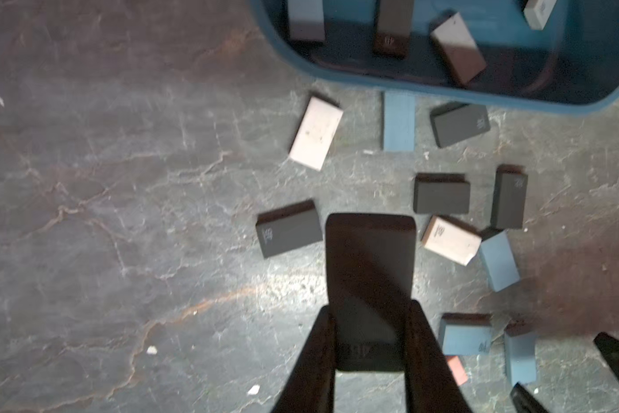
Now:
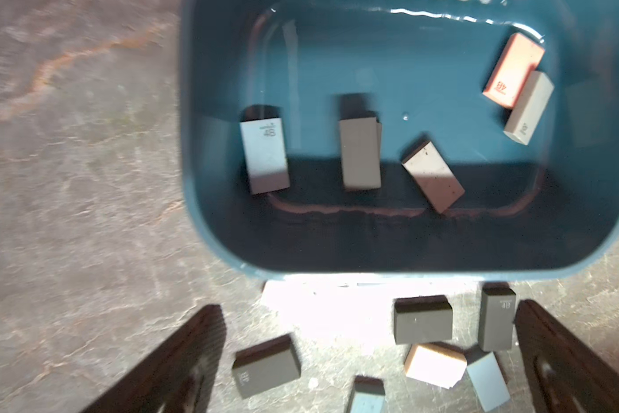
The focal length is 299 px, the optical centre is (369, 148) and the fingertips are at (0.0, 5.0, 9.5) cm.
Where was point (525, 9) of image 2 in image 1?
out of view
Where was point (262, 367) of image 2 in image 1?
[285, 225]
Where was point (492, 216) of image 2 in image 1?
[509, 94]
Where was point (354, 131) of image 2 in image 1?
out of view
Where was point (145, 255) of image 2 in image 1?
[173, 101]
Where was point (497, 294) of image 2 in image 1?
[511, 173]
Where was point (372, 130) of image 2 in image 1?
out of view
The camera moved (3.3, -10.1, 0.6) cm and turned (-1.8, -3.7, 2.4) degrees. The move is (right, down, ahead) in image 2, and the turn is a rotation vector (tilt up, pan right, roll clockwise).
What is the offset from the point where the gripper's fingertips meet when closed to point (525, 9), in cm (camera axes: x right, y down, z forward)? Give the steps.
Match in image 1: out of view, so can't triangulate
Estimated depth: about 20.0 cm
Right of the camera: about 10.5 cm
Down from the camera: about -8.7 cm
Offset = (right, down, depth) - fingertips = (10.5, -8.7, 20.0) - (0.0, 5.0, 9.5) = (10.5, -13.7, 10.5) cm
Between the fingers? no
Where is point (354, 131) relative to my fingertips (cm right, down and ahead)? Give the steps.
Match in image 1: out of view, so can't triangulate
Estimated depth: about 19.0 cm
Right of the camera = (x - centre x) * depth / focal length = (354 - 369) * 19.0 / 299 = -1.0 cm
Down from the camera = (y - centre y) * depth / focal length = (131 - 148) * 19.0 / 299 = -1.1 cm
Offset = (right, down, depth) - fingertips = (-1.0, -1.1, 19.0) - (0.0, 5.0, 9.5) = (-1.0, -6.1, 9.5) cm
Between the fingers? no
